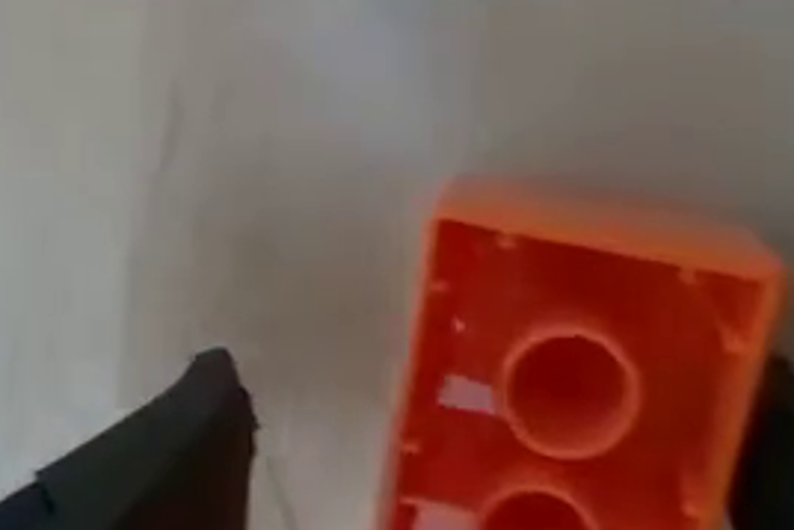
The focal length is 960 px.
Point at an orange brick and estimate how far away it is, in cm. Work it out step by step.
Position in the image: (564, 472)
Opposite edges: (396, 470), (721, 522)
Span in the image = sqrt((721 - 396)^2 + (522 - 470)^2) = 329 px
Physical span: about 2.7 cm
Distance = focal length * physical span / span in the image = 960 * 2.7 / 329 = 7.9 cm
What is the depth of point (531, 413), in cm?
7.9
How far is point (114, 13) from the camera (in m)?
0.10
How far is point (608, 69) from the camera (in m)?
0.10
